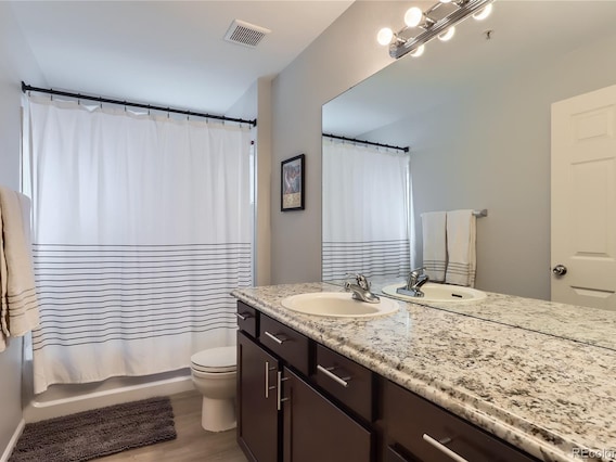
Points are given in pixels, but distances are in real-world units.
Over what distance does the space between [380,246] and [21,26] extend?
7.69 feet

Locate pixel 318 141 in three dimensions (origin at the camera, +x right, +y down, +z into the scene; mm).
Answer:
(61, -556, 2088)

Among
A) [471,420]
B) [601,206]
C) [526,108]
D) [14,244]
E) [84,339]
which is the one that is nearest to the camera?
[471,420]

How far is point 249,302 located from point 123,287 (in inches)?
47.6

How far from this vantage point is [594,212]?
944 millimetres

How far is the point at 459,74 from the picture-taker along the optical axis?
51.9 inches

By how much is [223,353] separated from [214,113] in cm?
222

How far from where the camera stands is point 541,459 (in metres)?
0.50

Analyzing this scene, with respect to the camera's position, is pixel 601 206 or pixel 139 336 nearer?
pixel 601 206

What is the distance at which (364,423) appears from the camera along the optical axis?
88 centimetres

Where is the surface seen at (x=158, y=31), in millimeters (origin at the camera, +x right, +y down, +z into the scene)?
(-877, -1168, 1935)

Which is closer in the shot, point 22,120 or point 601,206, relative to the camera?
point 601,206

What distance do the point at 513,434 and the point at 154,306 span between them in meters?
2.30

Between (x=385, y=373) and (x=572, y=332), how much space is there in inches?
22.1

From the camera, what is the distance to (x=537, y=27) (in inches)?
42.9

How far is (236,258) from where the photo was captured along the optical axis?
8.51ft

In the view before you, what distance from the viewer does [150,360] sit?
2326 millimetres

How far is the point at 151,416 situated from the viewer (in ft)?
7.02

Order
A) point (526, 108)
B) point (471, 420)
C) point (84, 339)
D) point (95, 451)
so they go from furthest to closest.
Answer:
point (84, 339) > point (95, 451) > point (526, 108) > point (471, 420)

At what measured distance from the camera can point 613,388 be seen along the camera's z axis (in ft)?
2.15

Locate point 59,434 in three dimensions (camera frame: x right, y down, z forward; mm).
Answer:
(-1473, 1202, 1926)

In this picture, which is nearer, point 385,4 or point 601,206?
point 601,206

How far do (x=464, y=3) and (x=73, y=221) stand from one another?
2.39 m
